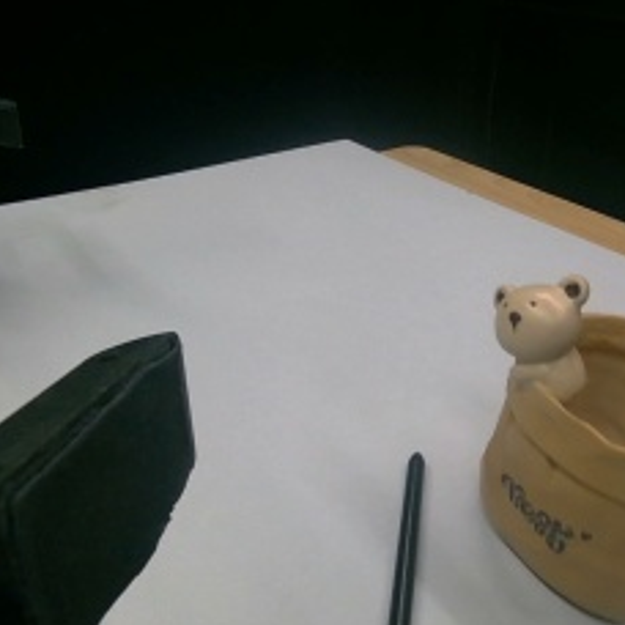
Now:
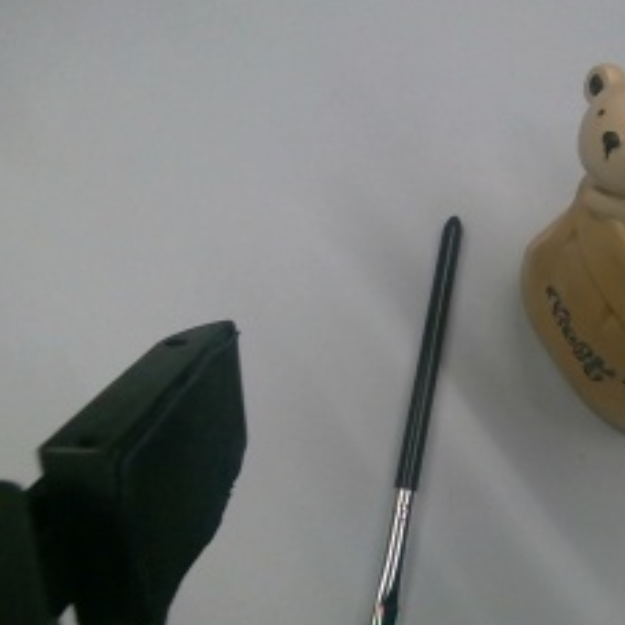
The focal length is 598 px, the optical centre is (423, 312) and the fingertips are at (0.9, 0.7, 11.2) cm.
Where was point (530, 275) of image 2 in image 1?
[486, 480]
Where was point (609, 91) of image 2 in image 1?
[508, 295]
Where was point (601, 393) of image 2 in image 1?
[569, 567]
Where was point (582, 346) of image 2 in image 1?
[540, 516]
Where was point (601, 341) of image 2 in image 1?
[553, 500]
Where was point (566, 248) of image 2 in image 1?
[507, 432]
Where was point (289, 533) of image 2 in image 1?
out of view
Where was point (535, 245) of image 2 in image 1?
[485, 451]
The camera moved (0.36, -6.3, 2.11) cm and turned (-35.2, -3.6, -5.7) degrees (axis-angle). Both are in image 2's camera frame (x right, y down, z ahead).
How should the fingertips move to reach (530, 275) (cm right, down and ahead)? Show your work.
Same point in image 1: (486, 480)
Lens distortion: small
Corrected for the turn = (486, 480) rotated by (35.2, 3.6, 5.7) degrees = (529, 108)
Parallax in y = 108 − 275 = -167 px
Pixels from centre = 108 − 312 = -204 px
Depth = (focal length × move down − pixels from centre × move ahead) ÷ parallax = (598 × (-6.3) − (-204) × 2.11) ÷ (-167) = (-3767.4 − (-430.44)) ÷ (-167) = -3336.96 ÷ (-167) = 20.0 cm
Right of the camera = (x − centre x) × depth ÷ focal length = (530 − 423) × 20.0 ÷ 598 = 3.6 cm
Down from the camera = (y − centre y) × depth ÷ focal length = (275 − 312) × 20.0 ÷ 598 = -1.2 cm
Offset = (right, down, depth) − fingertips = (3.6, -1.2, 20.0) − (0.9, 0.7, 11.2) = (2.7, -1.9, 8.8) cm
Between the fingers? no
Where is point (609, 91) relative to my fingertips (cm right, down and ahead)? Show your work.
Same point in image 1: (508, 295)
Lens distortion: small
Corrected for the turn = (508, 295) rotated by (35.2, 3.6, 5.7) degrees = (597, -124)
Parallax in y = -124 − 91 = -215 px
Pixels from centre = -124 − 312 = -436 px
Depth = (focal length × move down − pixels from centre × move ahead) ÷ parallax = (598 × (-6.3) − (-436) × 2.11) ÷ (-215) = (-3767.4 − (-919.96)) ÷ (-215) = -2847.44 ÷ (-215) = 13.2 cm
Right of the camera = (x − centre x) × depth ÷ focal length = (609 − 423) × 13.2 ÷ 598 = 4.1 cm
Down from the camera = (y − centre y) × depth ÷ focal length = (91 − 312) × 13.2 ÷ 598 = -4.9 cm
Offset = (right, down, depth) − fingertips = (4.1, -4.9, 13.2) − (0.9, 0.7, 11.2) = (3.2, -5.6, 2.0) cm
Between the fingers? no
